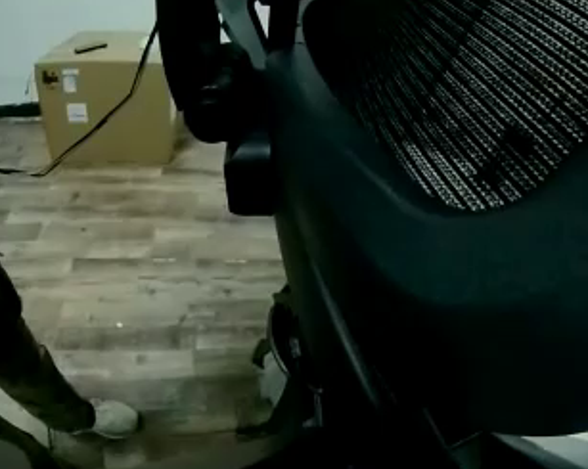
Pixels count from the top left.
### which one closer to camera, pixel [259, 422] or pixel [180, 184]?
Pixel [259, 422]

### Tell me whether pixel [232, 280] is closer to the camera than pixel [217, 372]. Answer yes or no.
No

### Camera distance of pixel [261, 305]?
Roughly 1.19 m

